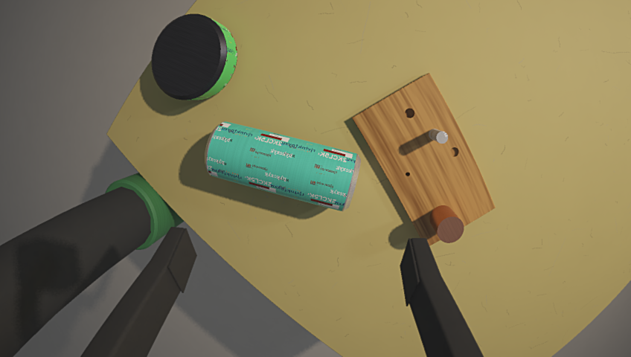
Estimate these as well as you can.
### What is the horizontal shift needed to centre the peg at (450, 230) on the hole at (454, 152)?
6.6 centimeters

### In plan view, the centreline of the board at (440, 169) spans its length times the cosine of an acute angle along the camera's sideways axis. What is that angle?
58°

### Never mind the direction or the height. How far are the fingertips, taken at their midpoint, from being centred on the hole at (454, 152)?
11.7 centimeters

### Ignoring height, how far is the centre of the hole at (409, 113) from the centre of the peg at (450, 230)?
10.8 centimeters

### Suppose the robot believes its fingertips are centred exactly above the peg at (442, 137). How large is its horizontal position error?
9.9 centimeters

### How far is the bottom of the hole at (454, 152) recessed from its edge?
0.3 centimeters

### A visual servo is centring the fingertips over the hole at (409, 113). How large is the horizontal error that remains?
8.5 centimeters

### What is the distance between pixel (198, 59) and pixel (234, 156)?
9.9 centimeters

